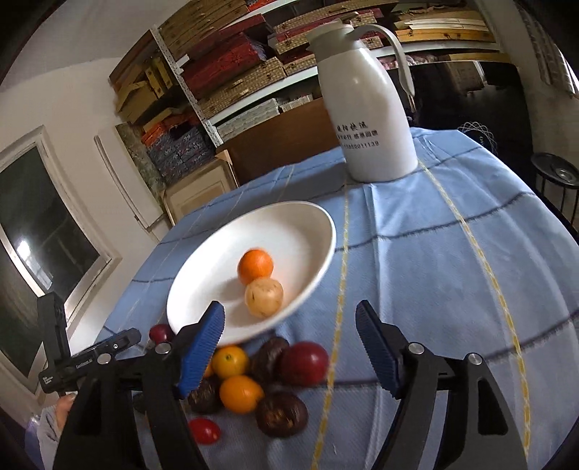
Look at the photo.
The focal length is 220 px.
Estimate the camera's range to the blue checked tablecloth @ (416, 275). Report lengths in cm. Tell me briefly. About 19.4 cm.
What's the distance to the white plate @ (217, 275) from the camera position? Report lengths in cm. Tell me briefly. That's 33.9 cm.
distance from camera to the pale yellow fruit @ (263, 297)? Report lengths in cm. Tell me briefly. Estimated at 21.4 cm.
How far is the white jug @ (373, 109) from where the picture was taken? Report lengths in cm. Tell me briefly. I'd estimate 28.3 cm.
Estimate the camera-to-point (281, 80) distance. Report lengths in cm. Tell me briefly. It's about 92.3 cm away.
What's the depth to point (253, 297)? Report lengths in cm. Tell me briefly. Somewhere near 21.5 cm.
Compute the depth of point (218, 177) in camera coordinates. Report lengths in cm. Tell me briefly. 126.0 cm from the camera.
